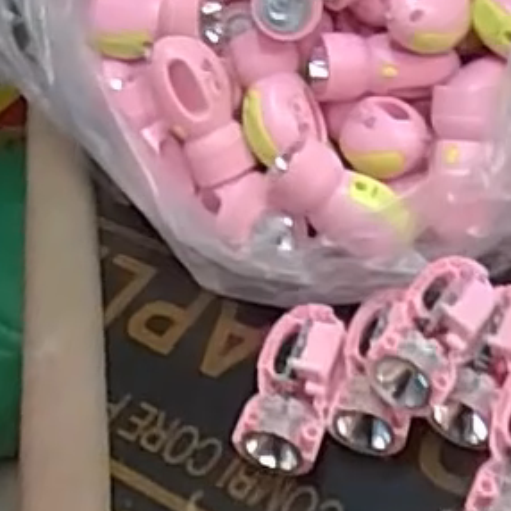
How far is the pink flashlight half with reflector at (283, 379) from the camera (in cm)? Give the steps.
Endpoints: (322, 305), (267, 471)
Actual size ≈ 6.8 cm
Apparent size = √((322 - 267)² + (471 - 305)²) = 175 px
Focal length ≈ 1010 px
Distance = focal length · actual size / apparent size = 1010 · 6.8 / 175 = 39.2 cm
